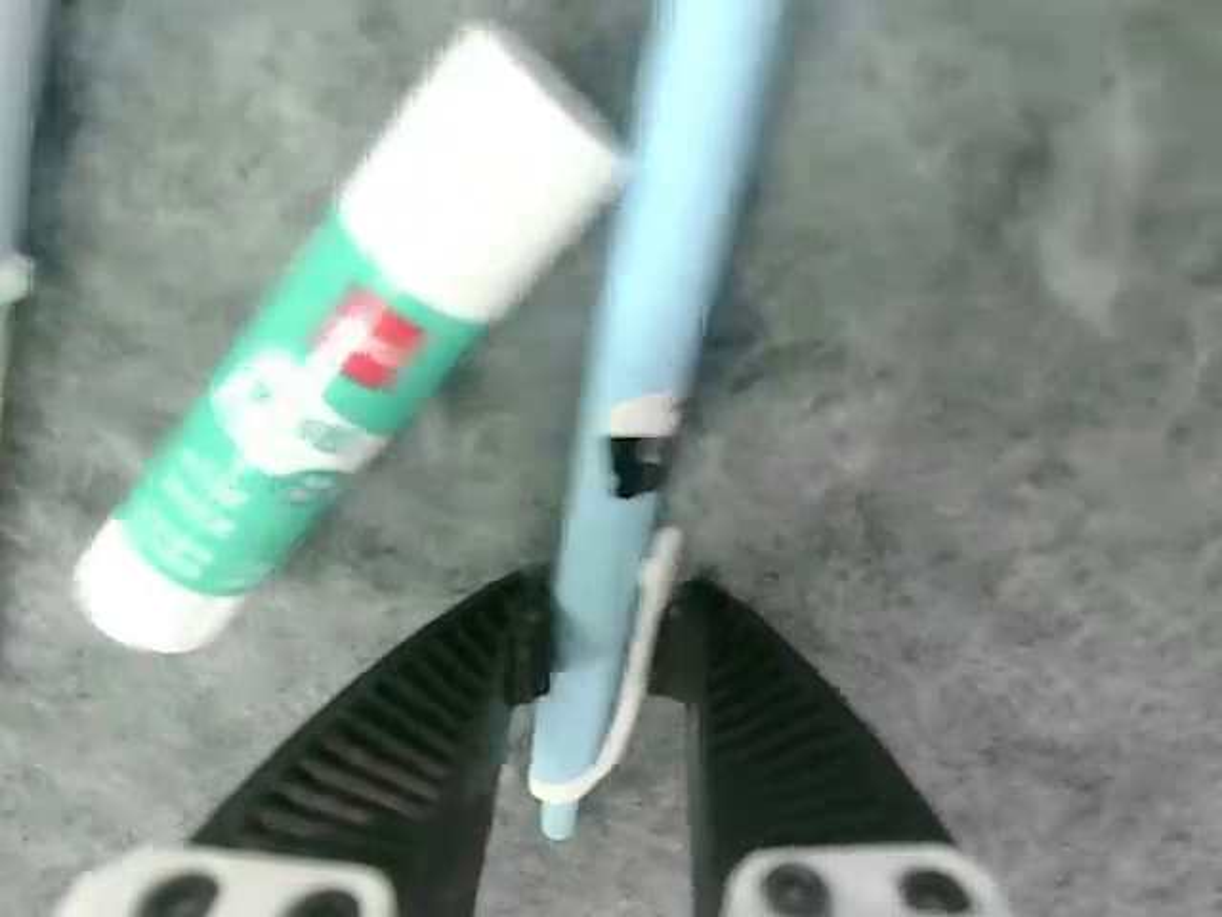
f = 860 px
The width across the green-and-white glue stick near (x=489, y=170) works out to 1.8 cm.
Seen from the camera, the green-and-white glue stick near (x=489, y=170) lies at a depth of 7.6 cm.
